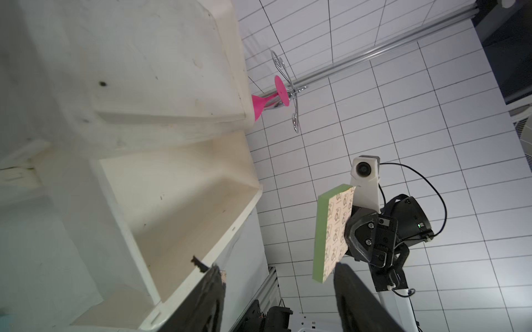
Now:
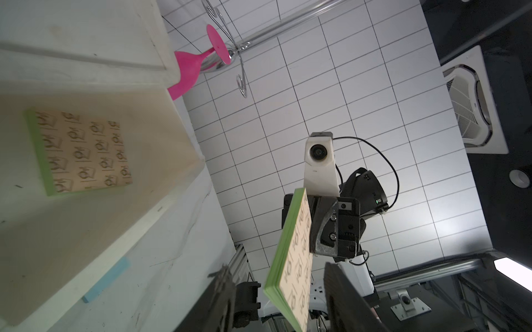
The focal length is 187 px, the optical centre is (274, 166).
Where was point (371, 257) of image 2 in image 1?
[418, 311]
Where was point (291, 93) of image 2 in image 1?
[338, 127]
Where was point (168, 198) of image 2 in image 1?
[239, 219]
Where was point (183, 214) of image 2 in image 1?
hidden
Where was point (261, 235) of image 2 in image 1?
[294, 261]
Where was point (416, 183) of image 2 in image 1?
[476, 235]
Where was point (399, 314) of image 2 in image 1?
out of view
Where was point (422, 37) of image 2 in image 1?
[484, 81]
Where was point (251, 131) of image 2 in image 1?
[295, 159]
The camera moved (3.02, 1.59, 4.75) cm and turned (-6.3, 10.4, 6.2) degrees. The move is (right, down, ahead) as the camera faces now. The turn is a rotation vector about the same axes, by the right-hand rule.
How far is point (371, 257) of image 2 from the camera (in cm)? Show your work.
In image 1: (418, 311)
Lens distortion: small, but non-square pixels can throw off triangulation
Depth: about 76.0 cm
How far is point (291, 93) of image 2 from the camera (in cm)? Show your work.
In image 1: (338, 127)
Lens distortion: small
Corrected for the turn = (338, 127) rotated by (6.3, -10.4, -6.2) degrees = (298, 102)
Parallax in y = 102 - 93 = 9 px, too small to triangulate
Depth: about 73.6 cm
